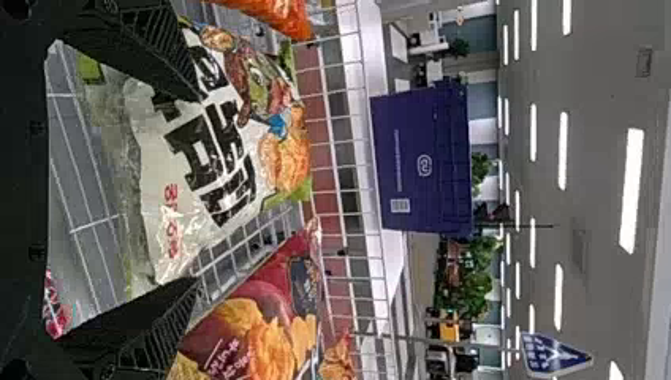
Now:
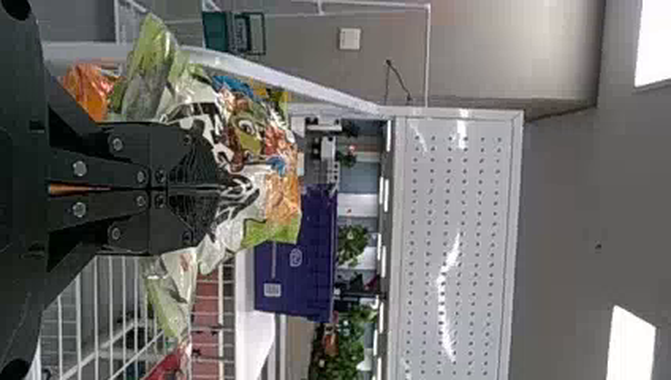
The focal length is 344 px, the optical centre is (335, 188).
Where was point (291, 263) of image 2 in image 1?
[420, 172]
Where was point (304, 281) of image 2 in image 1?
[437, 192]
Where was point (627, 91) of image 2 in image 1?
out of view
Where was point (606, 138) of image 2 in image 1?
out of view
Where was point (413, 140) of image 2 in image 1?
out of view
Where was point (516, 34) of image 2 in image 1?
out of view
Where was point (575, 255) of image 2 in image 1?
out of view
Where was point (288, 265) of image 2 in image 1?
[417, 175]
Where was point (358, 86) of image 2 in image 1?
out of view
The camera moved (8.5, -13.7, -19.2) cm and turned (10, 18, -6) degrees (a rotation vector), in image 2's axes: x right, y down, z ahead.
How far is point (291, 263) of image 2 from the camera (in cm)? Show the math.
In image 1: (420, 172)
Lens distortion: small
Without the rotation = (420, 172) rotated by (-10, -18, 6) degrees = (308, 236)
Parallax in y = 236 - 263 = -27 px
Pixels from centre = 236 - 188 = 48 px
Depth = (focal length * move down - pixels from centre * move ahead) / parallax = (344 * (-13.7) - 48 * (-19.2)) / (-27) = (-4712.8 - (-921.6)) / (-27) = -3791.2 / (-27) = 140.4 cm
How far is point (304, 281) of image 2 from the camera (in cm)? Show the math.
In image 1: (437, 192)
Lens distortion: small
Without the rotation = (437, 192) rotated by (-10, -18, 6) degrees = (323, 257)
Parallax in y = 257 - 281 = -24 px
Pixels from centre = 257 - 188 = 69 px
Depth = (focal length * move down - pixels from centre * move ahead) / parallax = (344 * (-13.7) - 69 * (-19.2)) / (-24) = (-4712.8 - (-1324.8)) / (-24) = -3388 / (-24) = 141.2 cm
